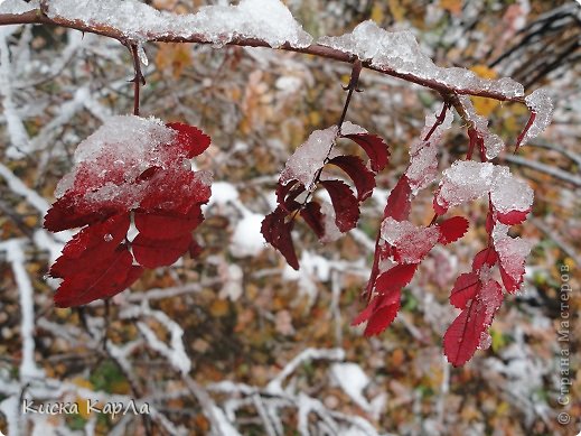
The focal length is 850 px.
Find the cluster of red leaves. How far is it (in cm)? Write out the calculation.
Location: (113, 218)
Edge pixels: (55, 294), (209, 141)
Apparent size = sqrt((209 - 55)^2 + (294 - 141)^2) = 217 px
Actual size ≈ 8.5 cm
Distance from the camera = focal length * actual size / apparent size = 850 * 8.5 / 217 = 33.3 cm
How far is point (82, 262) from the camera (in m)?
0.33
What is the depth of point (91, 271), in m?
0.33
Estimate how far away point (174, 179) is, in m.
0.33
